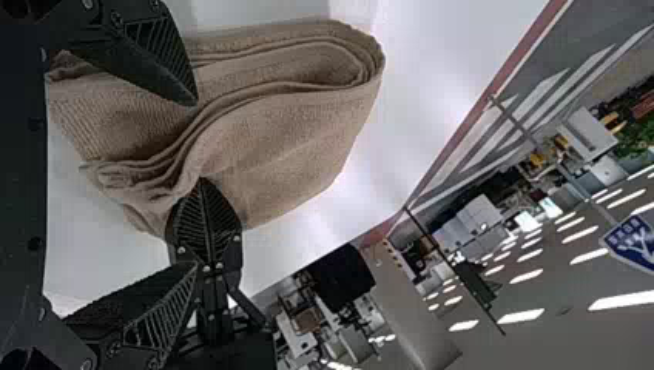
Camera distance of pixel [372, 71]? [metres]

0.24 meters.

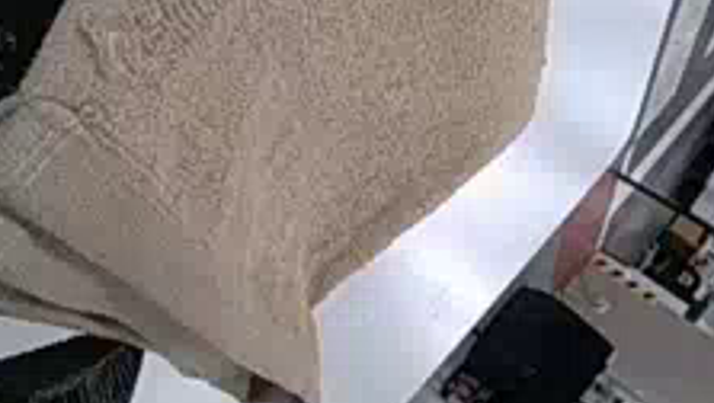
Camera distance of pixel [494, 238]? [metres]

0.58 meters.

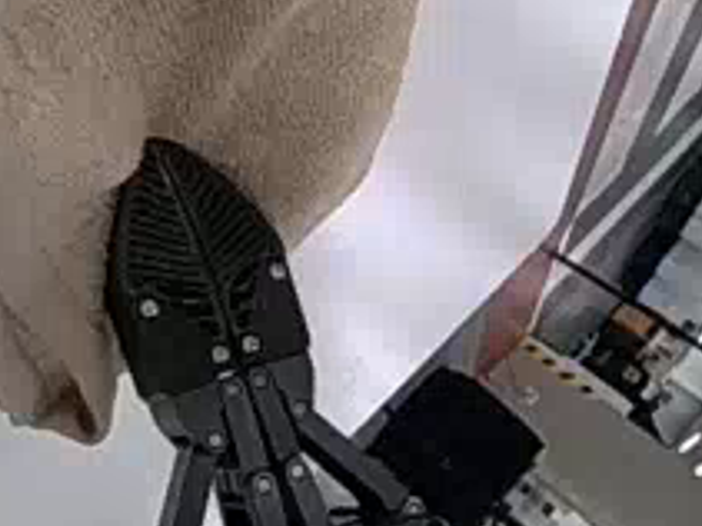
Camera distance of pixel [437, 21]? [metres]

0.34 meters.

